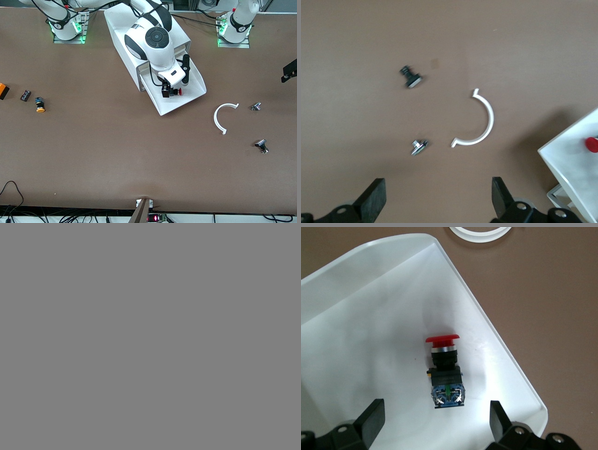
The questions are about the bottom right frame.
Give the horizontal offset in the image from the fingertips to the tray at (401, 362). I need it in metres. 0.055 m left
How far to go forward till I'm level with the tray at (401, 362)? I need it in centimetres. Around 8.0 cm
